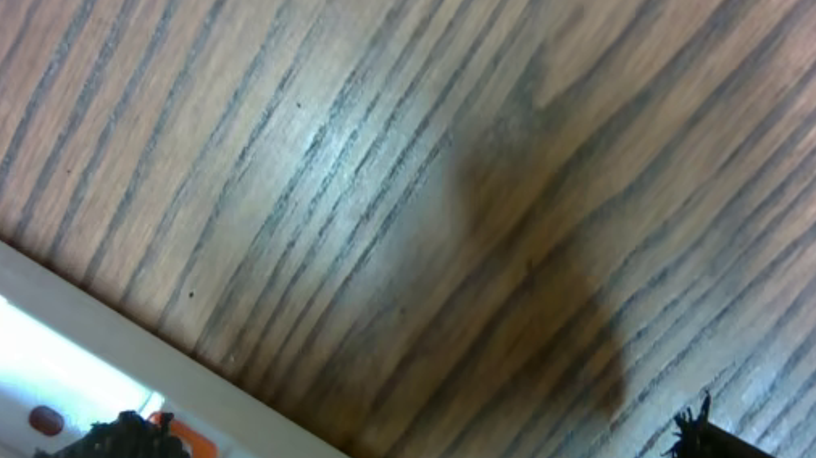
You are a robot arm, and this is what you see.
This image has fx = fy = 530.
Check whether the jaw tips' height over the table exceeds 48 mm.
no
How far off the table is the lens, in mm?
111
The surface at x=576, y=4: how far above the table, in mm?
0
